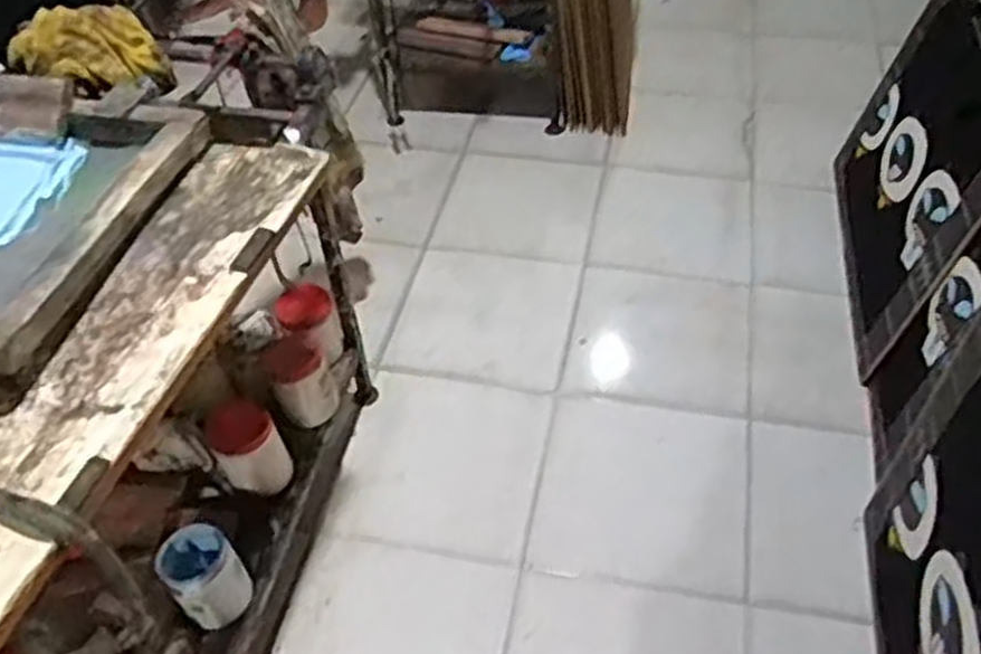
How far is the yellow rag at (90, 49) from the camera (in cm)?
142.5
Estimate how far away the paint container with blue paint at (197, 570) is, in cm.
134.0
